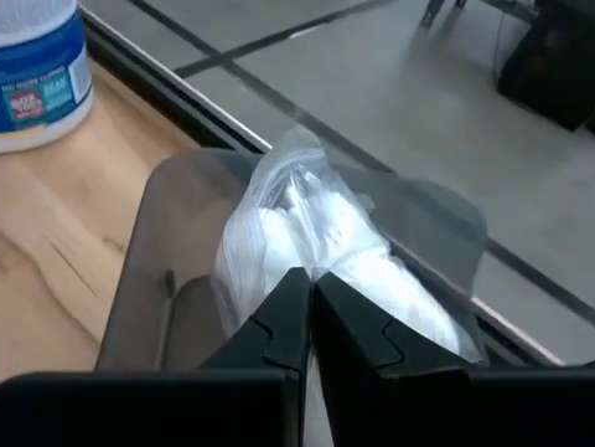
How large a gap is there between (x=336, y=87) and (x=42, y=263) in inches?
75.27

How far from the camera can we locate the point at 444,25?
2668 millimetres

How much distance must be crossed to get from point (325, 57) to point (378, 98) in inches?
15.11

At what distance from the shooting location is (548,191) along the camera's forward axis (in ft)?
6.017

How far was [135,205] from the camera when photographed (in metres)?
0.236

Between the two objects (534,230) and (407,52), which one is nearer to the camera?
(534,230)

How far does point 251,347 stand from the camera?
2.56 inches

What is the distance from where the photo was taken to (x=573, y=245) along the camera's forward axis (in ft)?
5.416

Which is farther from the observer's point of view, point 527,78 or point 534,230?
point 527,78

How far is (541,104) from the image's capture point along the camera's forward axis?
2184 mm

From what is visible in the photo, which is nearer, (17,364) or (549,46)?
(17,364)

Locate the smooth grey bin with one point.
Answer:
(163, 260)

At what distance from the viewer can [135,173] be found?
25.1 cm

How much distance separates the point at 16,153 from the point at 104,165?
5.3 centimetres

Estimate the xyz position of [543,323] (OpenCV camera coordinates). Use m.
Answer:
(0.817, 0.332, 1.375)

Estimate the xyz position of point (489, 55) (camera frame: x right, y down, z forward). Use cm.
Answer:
(118.1, -103.8, 252.9)

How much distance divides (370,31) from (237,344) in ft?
8.669

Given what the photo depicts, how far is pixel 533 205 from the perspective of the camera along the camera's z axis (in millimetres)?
1748
